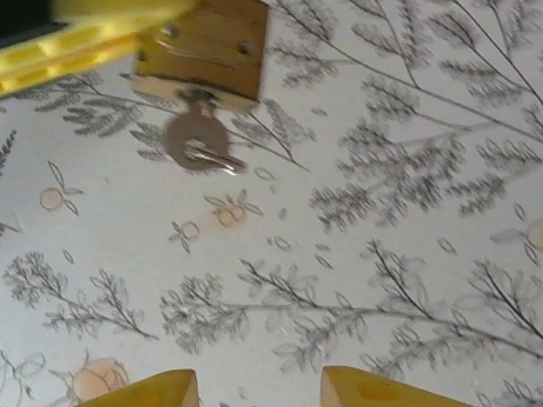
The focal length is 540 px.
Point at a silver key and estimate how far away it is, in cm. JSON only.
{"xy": [196, 141], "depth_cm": 12.3}
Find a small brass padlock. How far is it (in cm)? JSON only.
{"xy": [209, 47], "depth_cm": 12.2}
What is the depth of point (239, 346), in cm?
16.9
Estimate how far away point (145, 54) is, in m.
0.12
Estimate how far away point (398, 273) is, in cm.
16.5
